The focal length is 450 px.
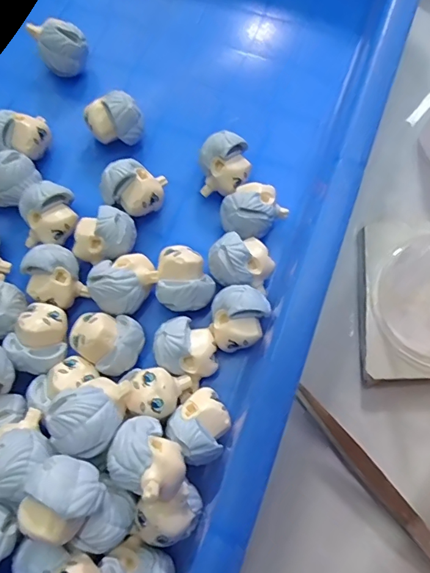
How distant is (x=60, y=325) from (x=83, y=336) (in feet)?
0.044

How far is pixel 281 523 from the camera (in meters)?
0.176

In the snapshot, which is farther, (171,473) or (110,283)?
(110,283)

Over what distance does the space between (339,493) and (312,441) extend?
0.022 metres

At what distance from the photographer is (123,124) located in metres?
0.206

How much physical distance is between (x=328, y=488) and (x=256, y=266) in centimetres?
9.5

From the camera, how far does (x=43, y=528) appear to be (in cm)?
13.2

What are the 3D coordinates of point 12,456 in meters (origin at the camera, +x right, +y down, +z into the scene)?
(-0.066, 0.056, 0.146)

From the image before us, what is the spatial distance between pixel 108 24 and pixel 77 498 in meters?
0.237

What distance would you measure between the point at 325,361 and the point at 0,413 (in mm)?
133

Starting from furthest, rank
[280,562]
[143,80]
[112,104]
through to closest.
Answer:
[143,80], [112,104], [280,562]

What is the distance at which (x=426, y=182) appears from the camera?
220 mm

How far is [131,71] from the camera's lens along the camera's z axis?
236mm

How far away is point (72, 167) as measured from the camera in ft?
0.731

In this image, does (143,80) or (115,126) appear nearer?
(115,126)

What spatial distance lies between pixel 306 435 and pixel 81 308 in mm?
110

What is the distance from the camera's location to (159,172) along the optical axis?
222 mm

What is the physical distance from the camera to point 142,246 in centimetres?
20.8

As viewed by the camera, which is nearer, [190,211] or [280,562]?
[280,562]

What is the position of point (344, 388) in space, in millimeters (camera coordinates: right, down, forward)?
(56, 44, 194)

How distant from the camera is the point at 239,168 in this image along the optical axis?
203mm

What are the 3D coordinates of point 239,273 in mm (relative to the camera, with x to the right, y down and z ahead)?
(10, -5, 183)

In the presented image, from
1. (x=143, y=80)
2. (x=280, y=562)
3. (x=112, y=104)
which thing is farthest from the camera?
(x=143, y=80)
